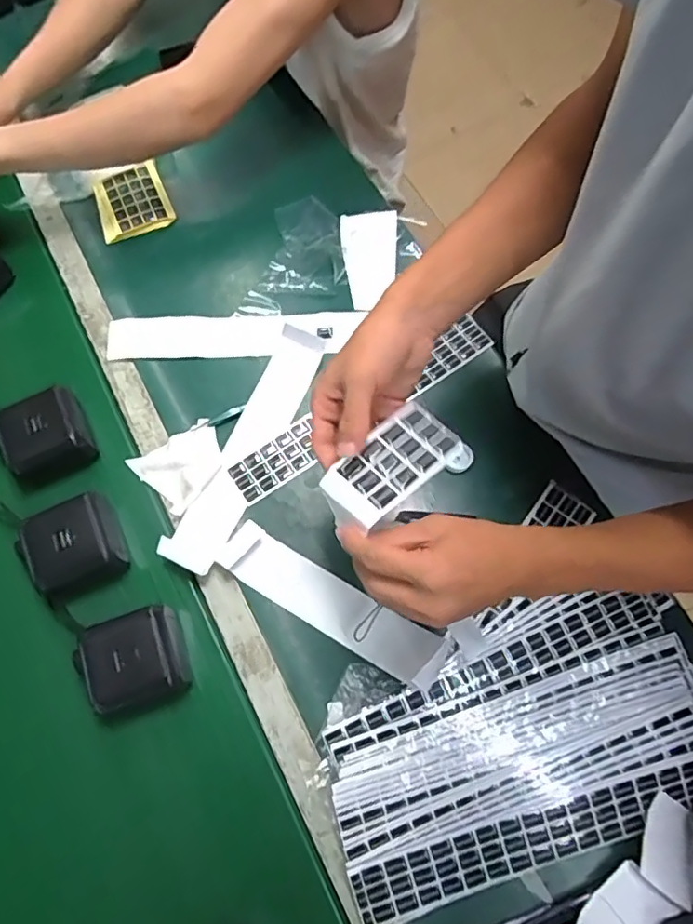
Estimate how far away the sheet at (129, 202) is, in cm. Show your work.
Edge pixels: (99, 216), (167, 194)
True size ≈ 10.1 cm
Apparent size = √((167 − 99)² + (216 − 194)²) = 71 px
Focal length ≈ 560 px
Depth = focal length × true size / apparent size = 560 × 10.1 / 71 = 79.7 cm
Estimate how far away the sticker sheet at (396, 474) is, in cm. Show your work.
Edge pixels: (336, 523), (452, 431)
True size ≈ 11.4 cm
Apparent size = √((452 − 336)² + (523 − 431)²) = 148 px
Depth = focal length × true size / apparent size = 560 × 11.4 / 148 = 43.1 cm
